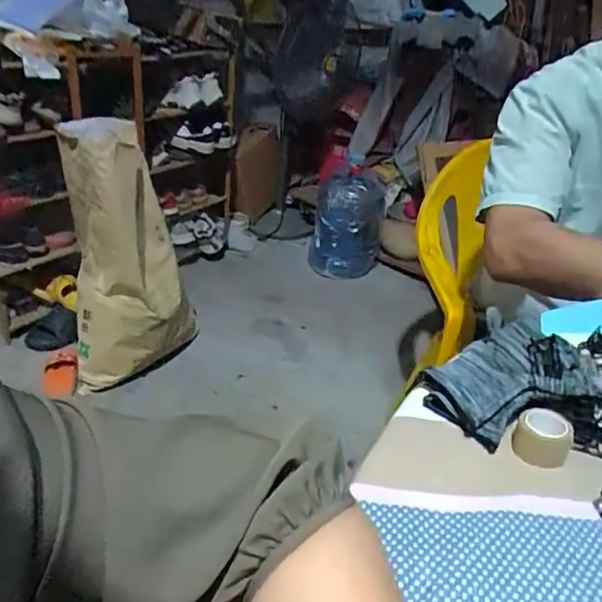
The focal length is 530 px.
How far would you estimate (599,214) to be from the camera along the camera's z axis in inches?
32.72

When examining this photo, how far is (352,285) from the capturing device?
2381 mm

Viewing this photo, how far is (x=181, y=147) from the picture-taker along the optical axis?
217.7cm

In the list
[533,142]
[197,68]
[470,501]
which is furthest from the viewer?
[197,68]

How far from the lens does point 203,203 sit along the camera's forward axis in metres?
2.379

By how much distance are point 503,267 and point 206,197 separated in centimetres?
183.7

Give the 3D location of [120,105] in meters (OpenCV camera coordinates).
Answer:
(-0.692, -0.751, 2.026)

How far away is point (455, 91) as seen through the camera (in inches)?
100.29

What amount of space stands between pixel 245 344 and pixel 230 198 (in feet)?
2.876

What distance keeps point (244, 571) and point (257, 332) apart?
179.9cm

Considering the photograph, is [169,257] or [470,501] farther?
[169,257]

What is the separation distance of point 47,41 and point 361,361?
146.1 cm

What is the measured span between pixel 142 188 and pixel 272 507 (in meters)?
1.445

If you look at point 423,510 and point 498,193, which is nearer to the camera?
point 423,510

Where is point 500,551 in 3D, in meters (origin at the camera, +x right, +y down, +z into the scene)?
(0.122, 0.153, 0.323)

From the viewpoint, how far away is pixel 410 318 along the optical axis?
2191 millimetres

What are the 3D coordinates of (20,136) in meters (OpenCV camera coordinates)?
(-0.868, -0.511, 1.637)

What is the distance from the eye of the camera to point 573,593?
0.307 meters

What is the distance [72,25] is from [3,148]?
1.510 ft

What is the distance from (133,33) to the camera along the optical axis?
1.948 metres

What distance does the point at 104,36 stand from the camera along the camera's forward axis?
5.633 feet

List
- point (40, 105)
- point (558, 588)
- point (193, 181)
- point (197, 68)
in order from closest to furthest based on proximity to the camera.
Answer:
point (558, 588) < point (40, 105) < point (197, 68) < point (193, 181)

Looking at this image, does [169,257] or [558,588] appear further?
[169,257]
